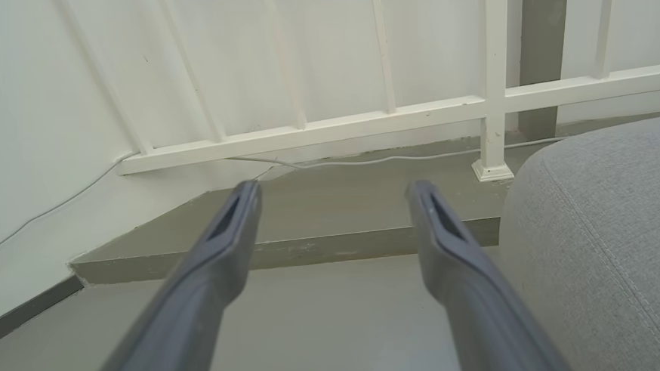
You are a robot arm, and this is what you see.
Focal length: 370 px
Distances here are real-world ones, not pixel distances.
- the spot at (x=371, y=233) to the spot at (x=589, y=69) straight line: 65.3 centimetres
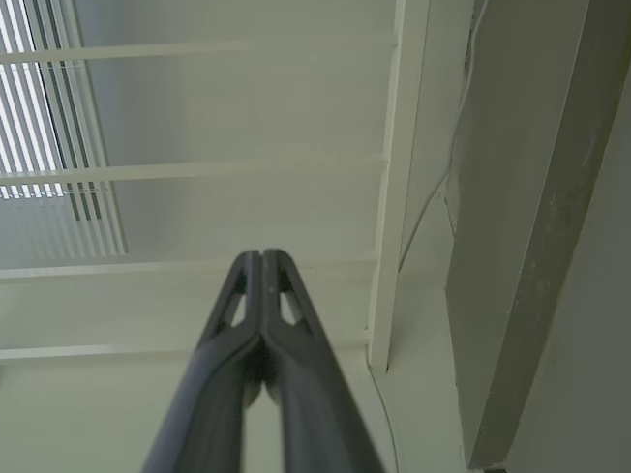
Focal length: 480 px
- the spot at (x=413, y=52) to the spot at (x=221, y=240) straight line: 59.9 centimetres
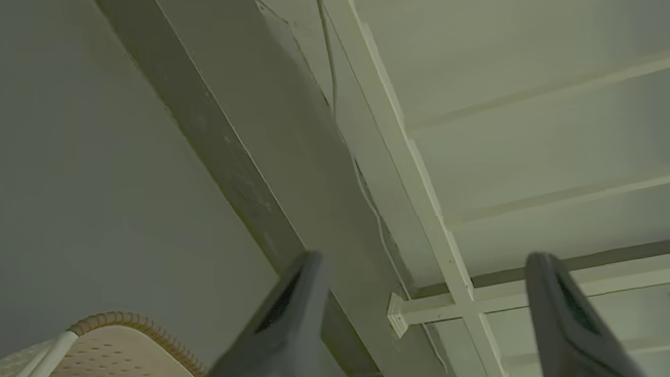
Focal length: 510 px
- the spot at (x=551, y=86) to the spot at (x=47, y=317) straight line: 69.5 centimetres
